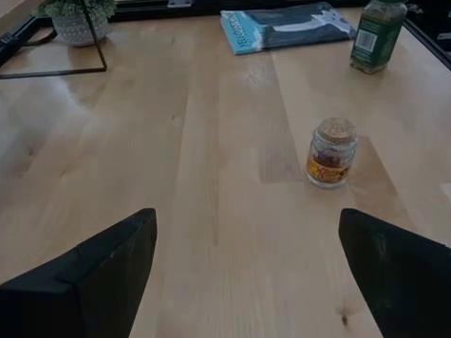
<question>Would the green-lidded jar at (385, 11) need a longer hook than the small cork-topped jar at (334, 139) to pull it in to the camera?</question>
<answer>yes</answer>
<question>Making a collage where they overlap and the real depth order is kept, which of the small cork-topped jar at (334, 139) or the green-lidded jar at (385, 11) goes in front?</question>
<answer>the small cork-topped jar</answer>
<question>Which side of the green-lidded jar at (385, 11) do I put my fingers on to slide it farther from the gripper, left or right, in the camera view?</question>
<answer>left</answer>
